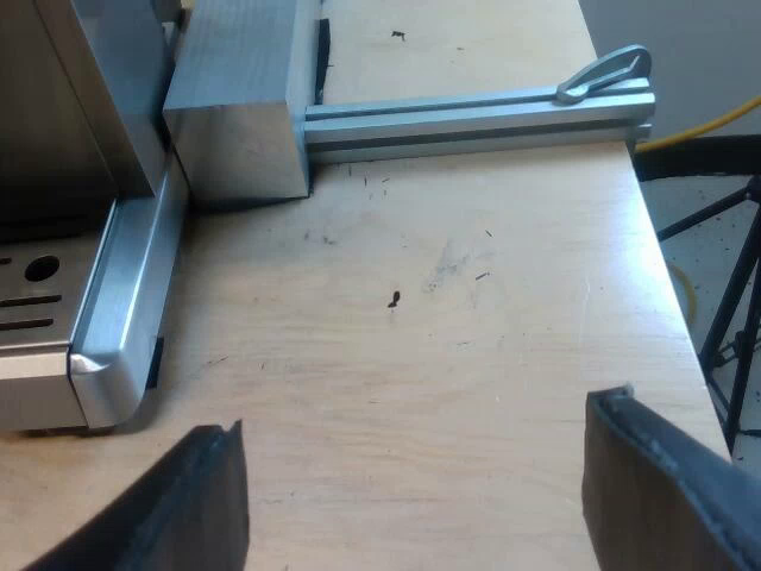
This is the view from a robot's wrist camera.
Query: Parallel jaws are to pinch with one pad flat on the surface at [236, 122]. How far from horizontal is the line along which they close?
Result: roughly 1 degree
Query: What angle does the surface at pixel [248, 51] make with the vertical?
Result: roughly 89 degrees
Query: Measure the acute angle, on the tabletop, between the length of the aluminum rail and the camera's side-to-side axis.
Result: roughly 6 degrees
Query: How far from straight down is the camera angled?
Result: roughly 41 degrees
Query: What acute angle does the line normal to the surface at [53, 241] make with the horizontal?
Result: roughly 89 degrees
